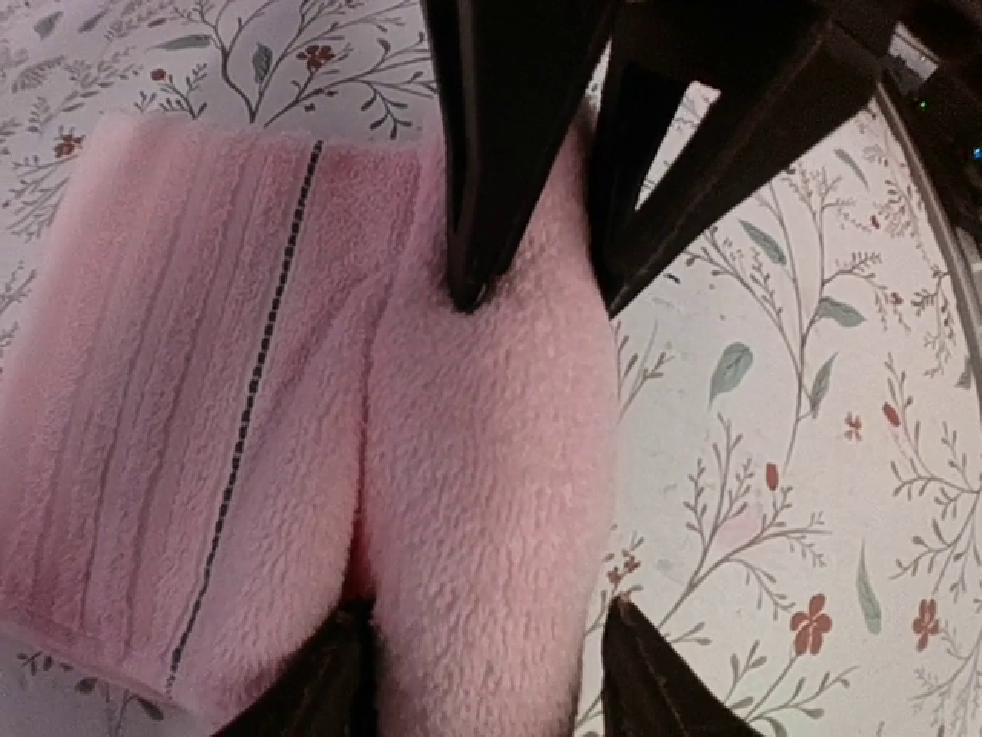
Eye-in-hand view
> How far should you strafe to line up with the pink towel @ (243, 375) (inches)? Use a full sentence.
The arm's lateral step to align the jaws with the pink towel @ (243, 375) is 2.4 inches to the left.
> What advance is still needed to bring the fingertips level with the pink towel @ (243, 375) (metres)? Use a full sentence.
The axial distance from the jaws to the pink towel @ (243, 375) is 0.043 metres.
